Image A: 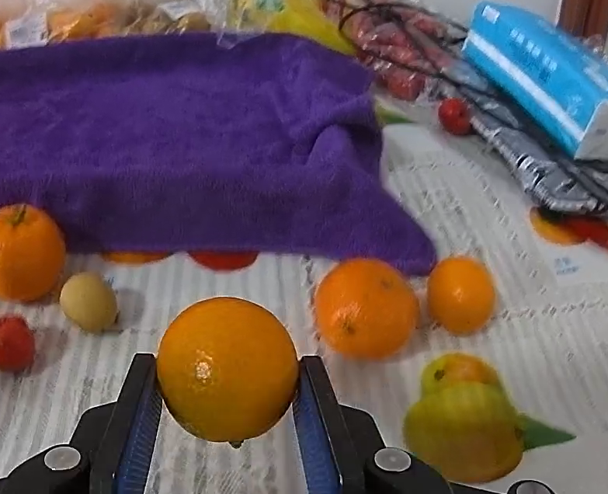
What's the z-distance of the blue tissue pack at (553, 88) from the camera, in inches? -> 12.3 inches
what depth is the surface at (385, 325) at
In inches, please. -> 6.9 inches
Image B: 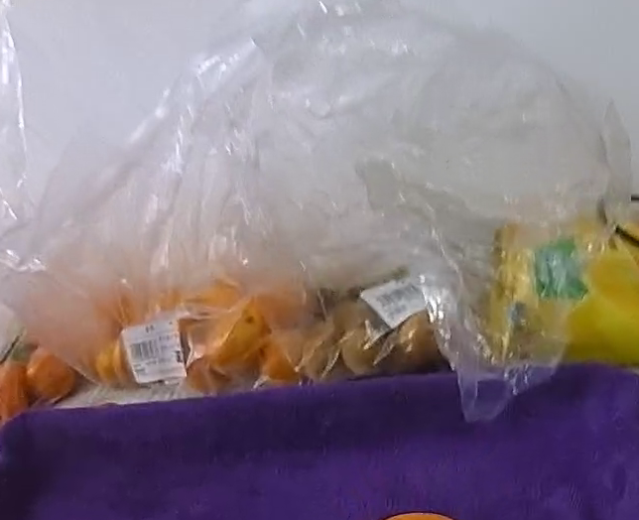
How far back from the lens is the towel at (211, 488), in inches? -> 10.9 inches
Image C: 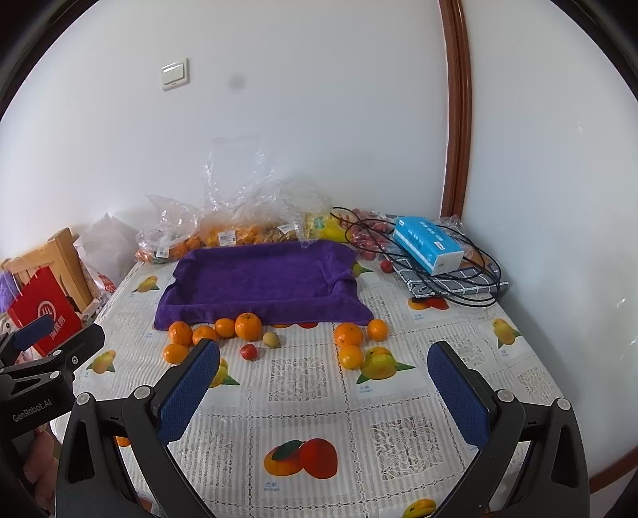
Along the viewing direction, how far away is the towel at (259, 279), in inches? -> 19.4 inches
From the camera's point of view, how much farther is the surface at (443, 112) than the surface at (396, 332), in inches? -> 7.0 inches
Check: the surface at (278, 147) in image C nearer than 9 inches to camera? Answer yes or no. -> No
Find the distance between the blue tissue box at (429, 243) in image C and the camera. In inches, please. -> 18.1 inches
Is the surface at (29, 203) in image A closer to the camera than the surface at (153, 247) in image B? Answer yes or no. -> Yes
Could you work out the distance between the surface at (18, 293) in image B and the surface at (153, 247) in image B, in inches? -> 3.0 inches
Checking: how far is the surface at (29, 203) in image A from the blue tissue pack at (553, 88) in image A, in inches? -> 13.9 inches
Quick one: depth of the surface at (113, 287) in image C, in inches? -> 23.0 inches
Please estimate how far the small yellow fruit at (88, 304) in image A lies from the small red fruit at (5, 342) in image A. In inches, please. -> 1.5 inches
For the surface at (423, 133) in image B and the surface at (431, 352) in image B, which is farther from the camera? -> The surface at (431, 352) in image B
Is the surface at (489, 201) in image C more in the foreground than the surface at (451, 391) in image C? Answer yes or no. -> No
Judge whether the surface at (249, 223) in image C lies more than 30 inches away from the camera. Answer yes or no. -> No
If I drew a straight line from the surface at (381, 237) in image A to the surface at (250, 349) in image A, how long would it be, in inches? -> 5.5 inches
